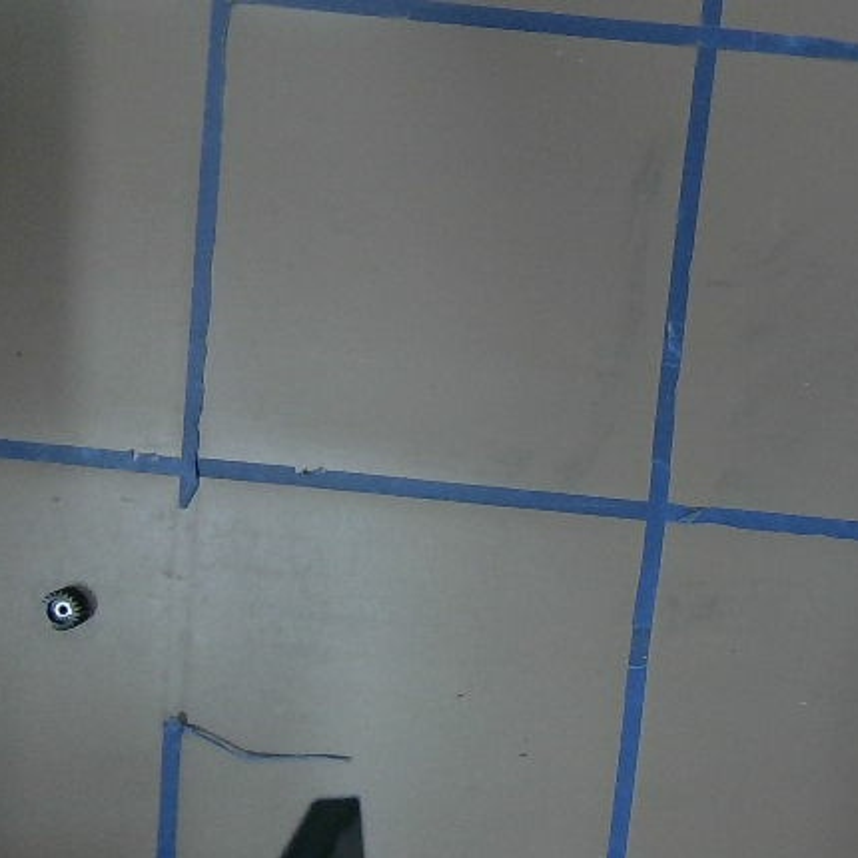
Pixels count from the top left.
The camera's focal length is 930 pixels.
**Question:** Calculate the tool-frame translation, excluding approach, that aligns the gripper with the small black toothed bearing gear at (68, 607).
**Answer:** left by 27.8 cm, then down by 4.7 cm

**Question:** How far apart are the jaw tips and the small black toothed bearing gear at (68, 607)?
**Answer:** approx. 43.1 cm

